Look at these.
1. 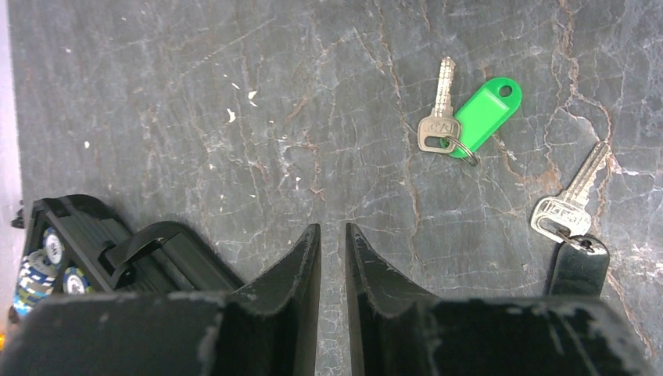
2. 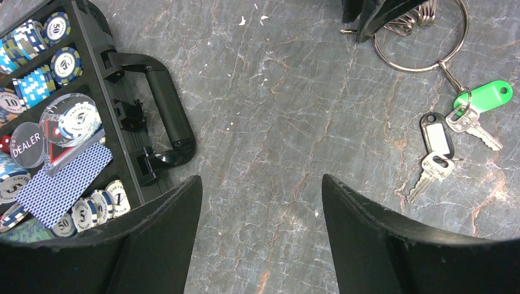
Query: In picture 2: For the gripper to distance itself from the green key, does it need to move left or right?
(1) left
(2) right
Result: (1) left
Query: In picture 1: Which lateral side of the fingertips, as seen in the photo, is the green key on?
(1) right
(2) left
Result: (1) right
